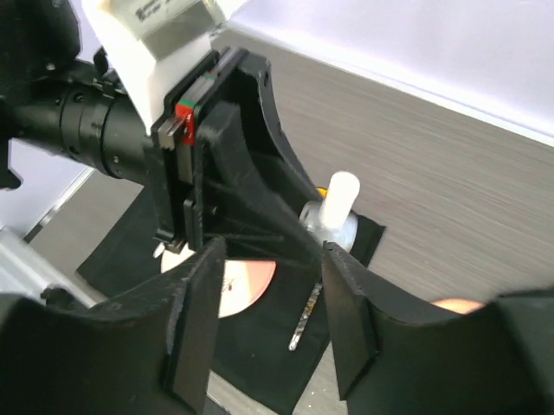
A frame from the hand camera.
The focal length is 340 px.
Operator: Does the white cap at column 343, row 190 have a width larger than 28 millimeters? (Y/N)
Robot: N
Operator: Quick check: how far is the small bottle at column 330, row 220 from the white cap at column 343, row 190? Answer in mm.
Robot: roughly 20 millimeters
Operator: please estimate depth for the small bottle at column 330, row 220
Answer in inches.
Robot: About 7.3 inches.
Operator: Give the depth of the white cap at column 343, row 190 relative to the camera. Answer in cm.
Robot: I'd estimate 17.2 centimeters.
